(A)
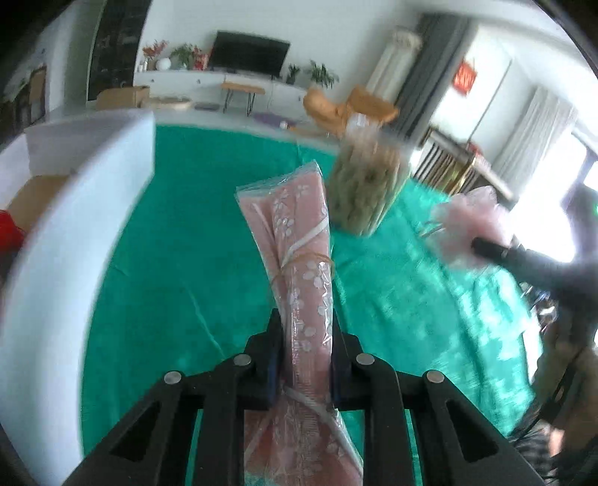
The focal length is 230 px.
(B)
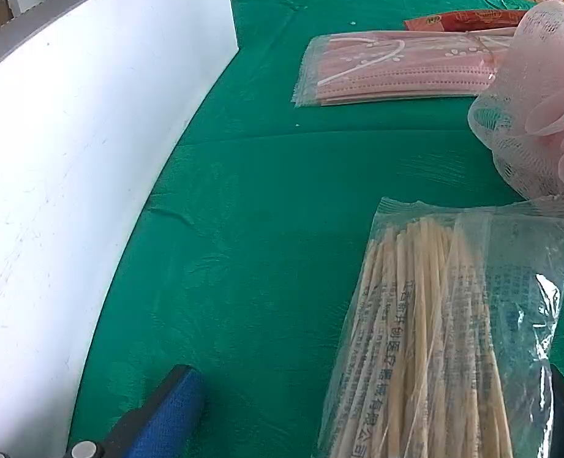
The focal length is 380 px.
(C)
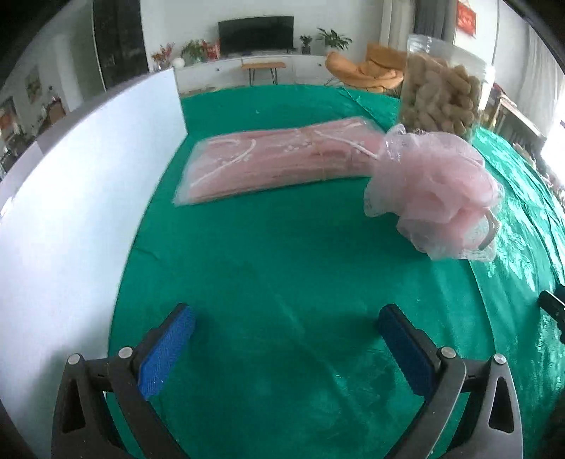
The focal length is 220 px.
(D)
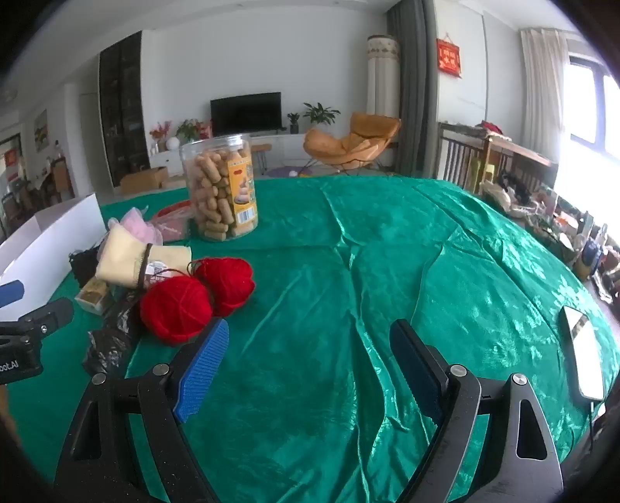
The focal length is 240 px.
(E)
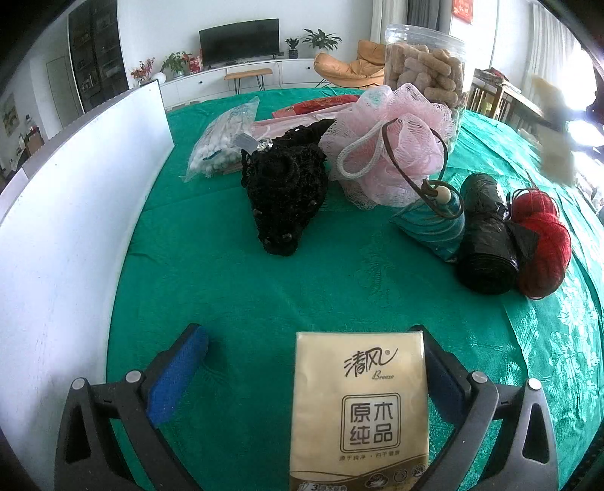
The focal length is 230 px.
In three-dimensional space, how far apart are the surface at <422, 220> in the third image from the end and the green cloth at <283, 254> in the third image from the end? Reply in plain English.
About 8.8 centimetres apart.

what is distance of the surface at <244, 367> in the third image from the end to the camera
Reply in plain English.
Around 9.4 centimetres.

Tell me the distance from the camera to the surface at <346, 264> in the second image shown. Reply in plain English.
Roughly 13.4 centimetres from the viewpoint.

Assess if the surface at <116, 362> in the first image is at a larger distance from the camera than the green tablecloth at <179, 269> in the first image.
no

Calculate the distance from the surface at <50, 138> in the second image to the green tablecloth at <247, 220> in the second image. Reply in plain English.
Approximately 8.6 centimetres.

